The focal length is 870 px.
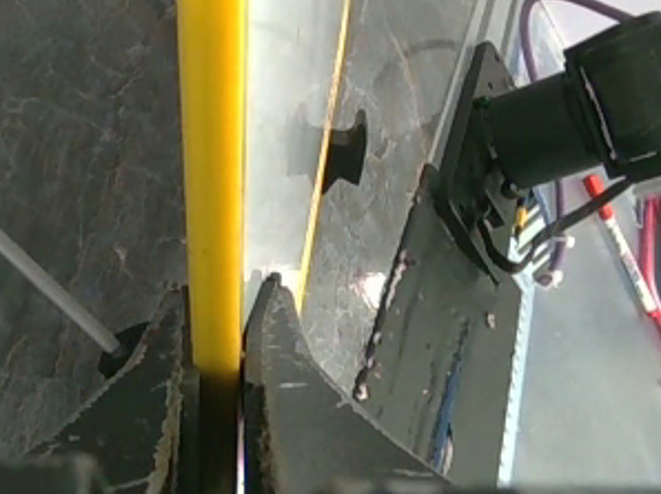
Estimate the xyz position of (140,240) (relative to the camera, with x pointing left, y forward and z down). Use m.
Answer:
(0.063, 0.286, -0.002)

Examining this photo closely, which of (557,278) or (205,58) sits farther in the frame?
(557,278)

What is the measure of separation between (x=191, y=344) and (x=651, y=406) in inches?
27.01

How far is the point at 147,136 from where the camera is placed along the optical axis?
0.994 feet

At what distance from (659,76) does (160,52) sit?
27.9cm

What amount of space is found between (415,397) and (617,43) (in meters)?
0.22

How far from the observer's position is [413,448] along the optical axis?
0.40 meters

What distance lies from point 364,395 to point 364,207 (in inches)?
3.79

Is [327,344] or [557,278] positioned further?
[557,278]

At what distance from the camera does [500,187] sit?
1.802 feet

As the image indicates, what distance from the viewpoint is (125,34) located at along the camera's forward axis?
1.009ft

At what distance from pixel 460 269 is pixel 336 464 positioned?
426 millimetres

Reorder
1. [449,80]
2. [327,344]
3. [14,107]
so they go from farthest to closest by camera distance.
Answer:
[449,80] → [327,344] → [14,107]

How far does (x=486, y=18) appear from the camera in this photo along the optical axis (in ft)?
2.21

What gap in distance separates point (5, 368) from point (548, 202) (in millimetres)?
506

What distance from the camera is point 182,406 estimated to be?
0.09 m

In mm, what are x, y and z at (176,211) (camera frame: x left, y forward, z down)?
(55, 305, -13)

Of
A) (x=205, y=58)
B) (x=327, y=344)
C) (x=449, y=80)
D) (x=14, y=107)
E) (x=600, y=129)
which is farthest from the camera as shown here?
(x=449, y=80)

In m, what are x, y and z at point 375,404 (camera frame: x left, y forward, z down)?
(-0.018, 0.380, 0.067)

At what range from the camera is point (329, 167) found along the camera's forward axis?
1.227 ft

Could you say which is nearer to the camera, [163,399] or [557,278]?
[163,399]

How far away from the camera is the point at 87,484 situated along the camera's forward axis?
0.03 meters

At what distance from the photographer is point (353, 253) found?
0.40 meters
